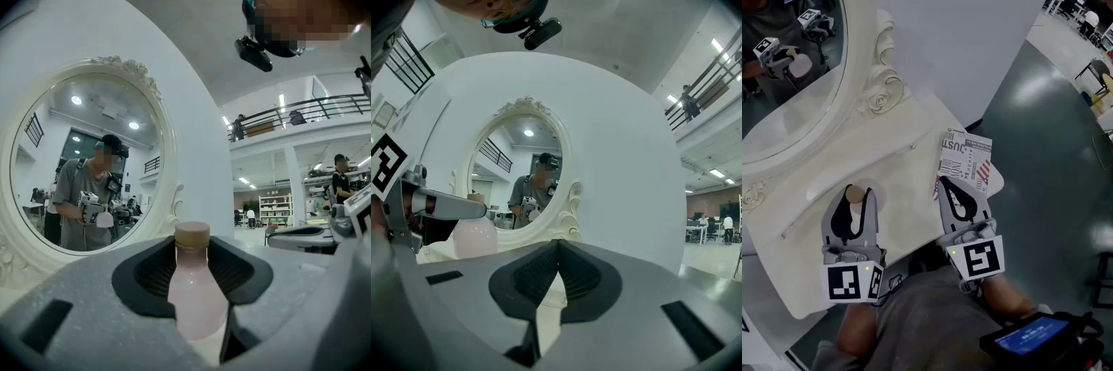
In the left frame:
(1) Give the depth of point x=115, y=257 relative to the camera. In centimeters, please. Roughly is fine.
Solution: 6 cm
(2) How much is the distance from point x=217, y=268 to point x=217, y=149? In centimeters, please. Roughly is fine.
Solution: 86 cm
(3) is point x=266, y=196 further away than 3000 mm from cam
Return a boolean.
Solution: True
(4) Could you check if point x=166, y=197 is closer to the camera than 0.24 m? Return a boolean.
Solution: False
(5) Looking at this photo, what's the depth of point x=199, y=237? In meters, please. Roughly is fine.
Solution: 0.10 m
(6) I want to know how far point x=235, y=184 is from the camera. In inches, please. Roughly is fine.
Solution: 194 in
